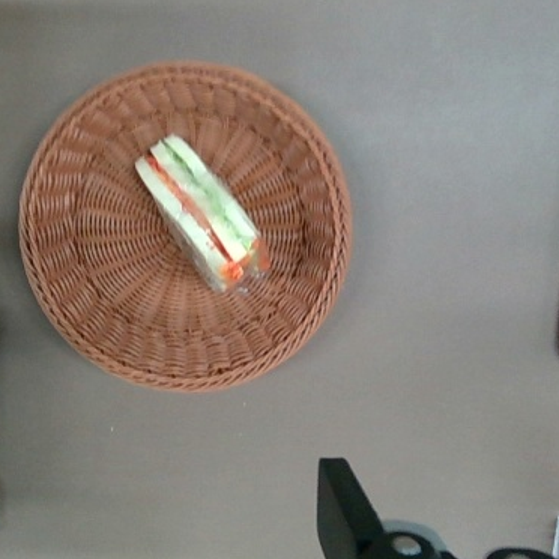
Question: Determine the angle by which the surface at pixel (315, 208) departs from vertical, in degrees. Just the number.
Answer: 30

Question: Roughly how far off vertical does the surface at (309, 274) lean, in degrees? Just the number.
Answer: 34

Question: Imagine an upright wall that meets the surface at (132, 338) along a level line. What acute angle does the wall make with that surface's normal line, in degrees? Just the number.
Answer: 50

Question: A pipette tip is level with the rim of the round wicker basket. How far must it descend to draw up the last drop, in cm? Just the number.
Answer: 4.3

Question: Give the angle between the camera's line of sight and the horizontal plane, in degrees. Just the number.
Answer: 76

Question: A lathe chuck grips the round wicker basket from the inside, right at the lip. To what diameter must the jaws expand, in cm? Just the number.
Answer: 27.5

